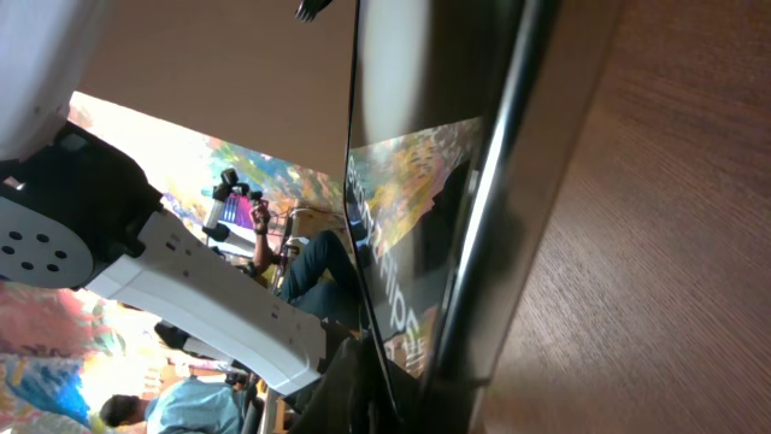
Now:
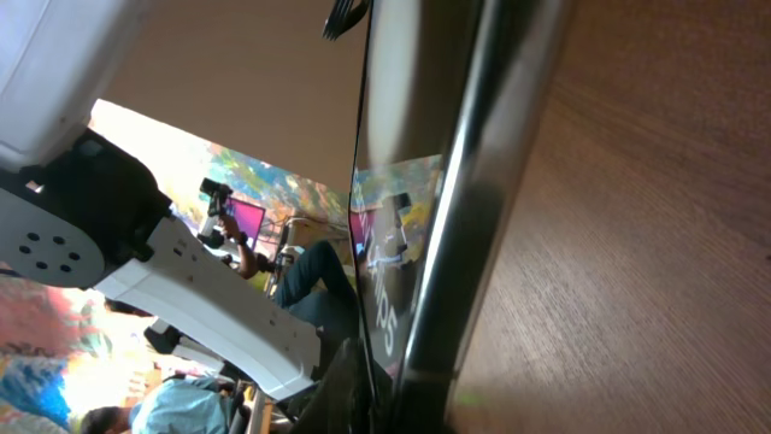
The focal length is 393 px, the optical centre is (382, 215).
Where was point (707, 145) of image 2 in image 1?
[732, 106]
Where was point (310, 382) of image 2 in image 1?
[317, 375]
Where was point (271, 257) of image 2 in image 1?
[276, 249]
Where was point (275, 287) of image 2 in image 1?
[281, 279]
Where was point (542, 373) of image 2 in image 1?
[558, 357]
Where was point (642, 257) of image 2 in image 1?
[662, 232]
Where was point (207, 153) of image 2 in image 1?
[207, 148]
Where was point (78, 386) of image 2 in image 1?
[96, 384]
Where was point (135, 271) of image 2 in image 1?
[127, 268]
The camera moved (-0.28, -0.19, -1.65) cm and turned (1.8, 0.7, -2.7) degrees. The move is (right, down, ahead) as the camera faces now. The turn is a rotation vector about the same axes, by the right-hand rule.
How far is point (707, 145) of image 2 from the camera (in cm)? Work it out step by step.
Same point in image 1: (732, 106)
Lens distortion: small
With the camera's turn undone = (732, 106) rotated by (-1.8, -0.7, 2.7) degrees = (725, 136)
Parallax in x = 725 - 707 = 18 px
Pixels from centre = 725 - 382 = 343 px
Depth = (focal length * move right - pixels from centre * move ahead) / parallax = (393 * (-0.28) - 343 * (-1.65)) / 18 = (-110.04 - (-565.95)) / 18 = 455.91 / 18 = 25.3 cm
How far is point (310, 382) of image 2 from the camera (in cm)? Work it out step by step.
Same point in image 1: (317, 375)
Lens distortion: small
With the camera's turn undone = (317, 375) rotated by (-1.8, -0.7, 2.7) degrees = (303, 387)
Parallax in x = 303 - 310 = -7 px, too small to triangulate
Depth by eye: about 36.0 cm
